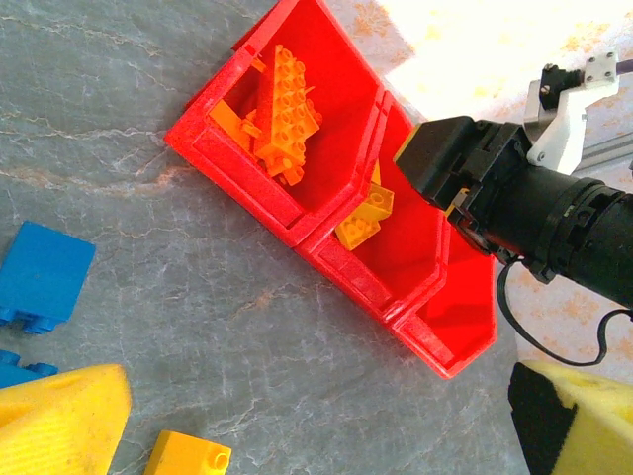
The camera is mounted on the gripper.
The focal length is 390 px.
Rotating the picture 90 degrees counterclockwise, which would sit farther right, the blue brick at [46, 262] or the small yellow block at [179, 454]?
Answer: The small yellow block.
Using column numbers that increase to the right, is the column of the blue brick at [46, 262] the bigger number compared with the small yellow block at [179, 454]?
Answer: No.
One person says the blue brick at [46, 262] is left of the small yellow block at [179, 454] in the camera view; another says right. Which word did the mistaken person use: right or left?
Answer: Right.
